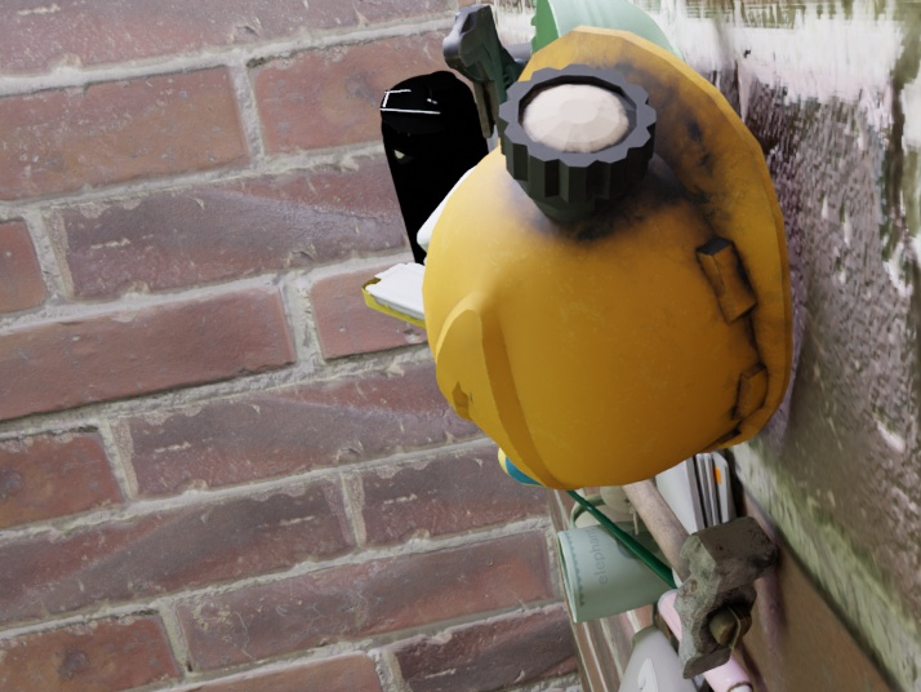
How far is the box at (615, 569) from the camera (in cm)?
123.0
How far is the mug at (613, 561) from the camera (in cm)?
105.1
